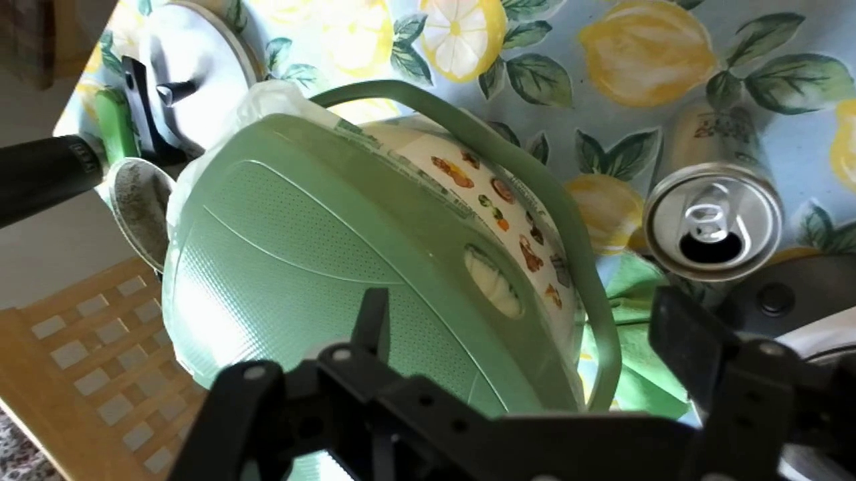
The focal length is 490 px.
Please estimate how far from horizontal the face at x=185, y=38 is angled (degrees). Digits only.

1

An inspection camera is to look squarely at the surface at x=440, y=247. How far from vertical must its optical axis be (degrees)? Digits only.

74

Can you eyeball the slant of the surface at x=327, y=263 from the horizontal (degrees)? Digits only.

16

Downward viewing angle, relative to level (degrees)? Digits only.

52

